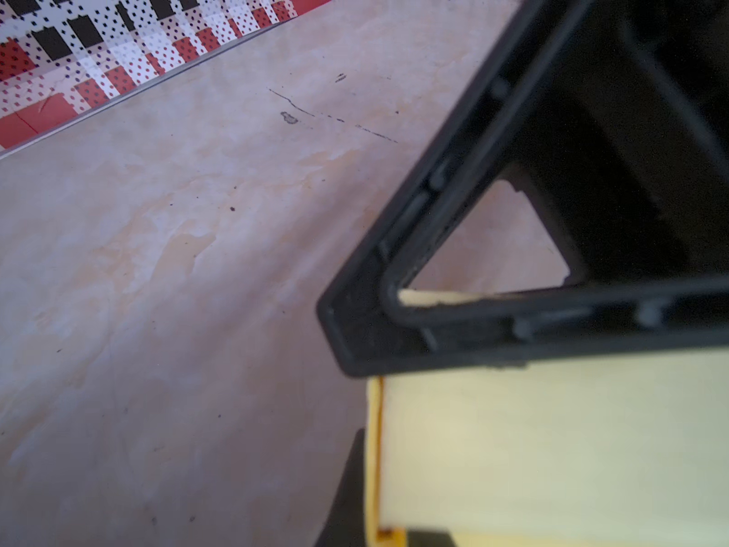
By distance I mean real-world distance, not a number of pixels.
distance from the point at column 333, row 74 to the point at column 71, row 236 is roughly 0.251m
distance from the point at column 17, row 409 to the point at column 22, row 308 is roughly 0.060m
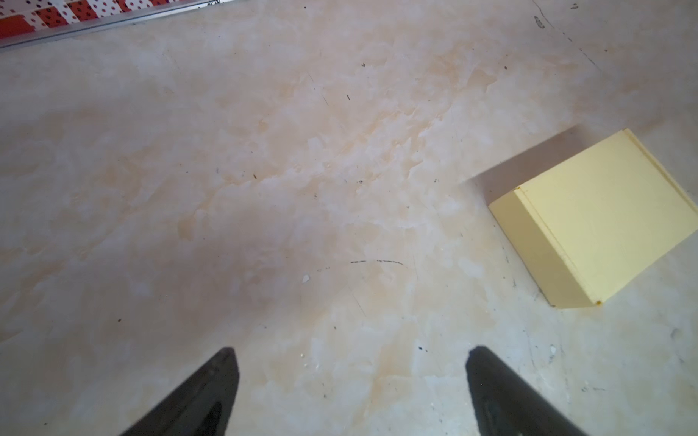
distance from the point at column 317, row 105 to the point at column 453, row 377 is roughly 0.271m
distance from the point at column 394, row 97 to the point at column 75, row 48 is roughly 0.337m
